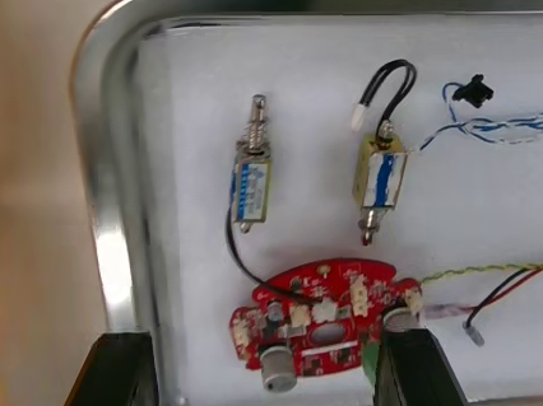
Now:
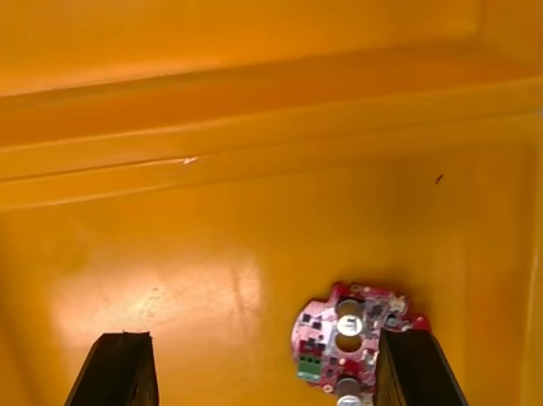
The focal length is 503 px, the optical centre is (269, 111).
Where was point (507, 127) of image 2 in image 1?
out of view
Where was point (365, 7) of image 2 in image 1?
out of view
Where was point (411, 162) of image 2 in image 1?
out of view
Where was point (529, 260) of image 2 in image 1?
out of view
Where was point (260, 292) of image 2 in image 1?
out of view
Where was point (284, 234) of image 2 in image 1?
out of view
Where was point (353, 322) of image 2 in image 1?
out of view
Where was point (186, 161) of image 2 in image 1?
out of view
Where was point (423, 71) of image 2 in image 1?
out of view
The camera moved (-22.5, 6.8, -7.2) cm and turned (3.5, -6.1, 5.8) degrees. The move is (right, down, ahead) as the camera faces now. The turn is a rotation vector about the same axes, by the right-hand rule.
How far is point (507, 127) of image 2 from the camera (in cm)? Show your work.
Same point in image 1: out of view, so can't triangulate
Estimated depth ≈ 21.9 cm
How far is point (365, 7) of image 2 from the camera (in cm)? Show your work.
Same point in image 1: out of view, so can't triangulate
Estimated depth ≈ 26.3 cm
